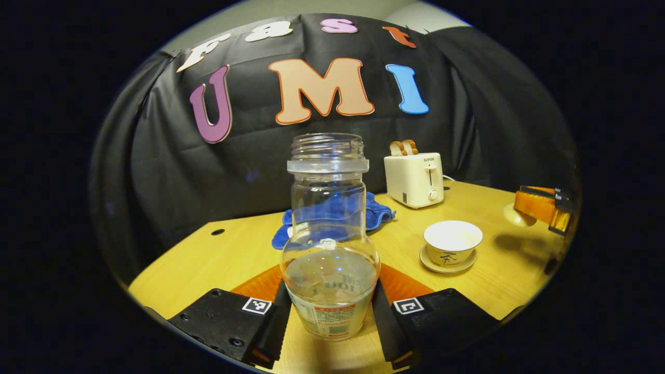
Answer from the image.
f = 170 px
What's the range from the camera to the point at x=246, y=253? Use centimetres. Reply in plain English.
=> The range from the camera to the point at x=246, y=253 is 29.4 cm.
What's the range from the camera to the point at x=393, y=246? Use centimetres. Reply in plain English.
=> The range from the camera to the point at x=393, y=246 is 25.9 cm.
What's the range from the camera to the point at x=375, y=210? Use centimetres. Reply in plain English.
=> The range from the camera to the point at x=375, y=210 is 35.0 cm.
